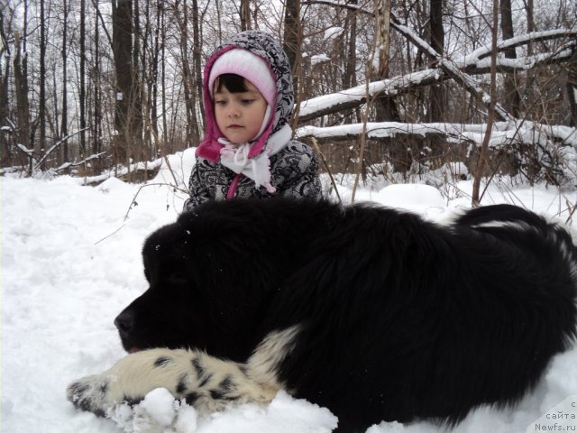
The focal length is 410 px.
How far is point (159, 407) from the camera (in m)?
1.259
